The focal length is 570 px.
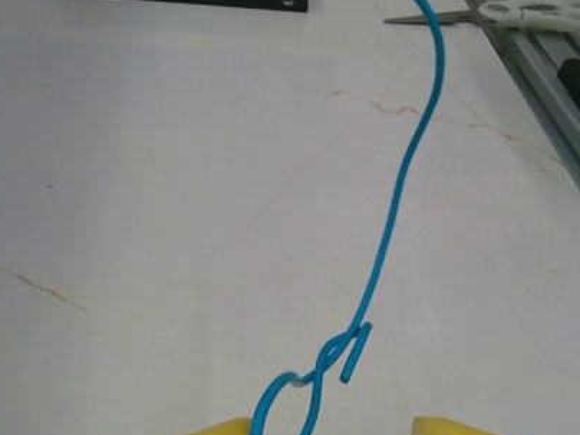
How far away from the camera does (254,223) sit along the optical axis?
8.94 inches

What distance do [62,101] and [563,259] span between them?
23.5 cm

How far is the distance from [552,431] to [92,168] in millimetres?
200

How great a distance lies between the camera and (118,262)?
207 millimetres

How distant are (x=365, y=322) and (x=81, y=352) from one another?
0.308 ft

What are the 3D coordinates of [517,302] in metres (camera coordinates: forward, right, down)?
(0.209, 0.087, 0.032)

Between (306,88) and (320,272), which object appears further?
(306,88)

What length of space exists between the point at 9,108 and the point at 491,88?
251mm

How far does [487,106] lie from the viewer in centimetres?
30.7

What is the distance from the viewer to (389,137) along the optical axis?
0.277 meters

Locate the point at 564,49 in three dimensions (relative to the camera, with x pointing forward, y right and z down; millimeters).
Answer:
(371, 185, -113)

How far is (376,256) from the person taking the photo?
220 millimetres

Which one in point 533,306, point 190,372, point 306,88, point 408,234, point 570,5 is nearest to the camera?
point 190,372

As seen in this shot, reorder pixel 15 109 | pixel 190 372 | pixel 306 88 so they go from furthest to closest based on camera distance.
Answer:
pixel 306 88 > pixel 15 109 > pixel 190 372

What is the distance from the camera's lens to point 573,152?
0.289 m

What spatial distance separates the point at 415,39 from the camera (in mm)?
353

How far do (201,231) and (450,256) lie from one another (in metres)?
0.099

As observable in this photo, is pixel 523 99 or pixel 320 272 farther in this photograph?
pixel 523 99

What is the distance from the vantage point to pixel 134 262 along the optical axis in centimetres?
20.8

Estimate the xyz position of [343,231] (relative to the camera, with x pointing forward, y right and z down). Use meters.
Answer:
(0.228, 0.022, 0.006)

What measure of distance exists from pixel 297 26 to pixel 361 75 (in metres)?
0.061

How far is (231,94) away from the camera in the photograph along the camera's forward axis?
290 millimetres

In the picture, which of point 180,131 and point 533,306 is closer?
point 533,306
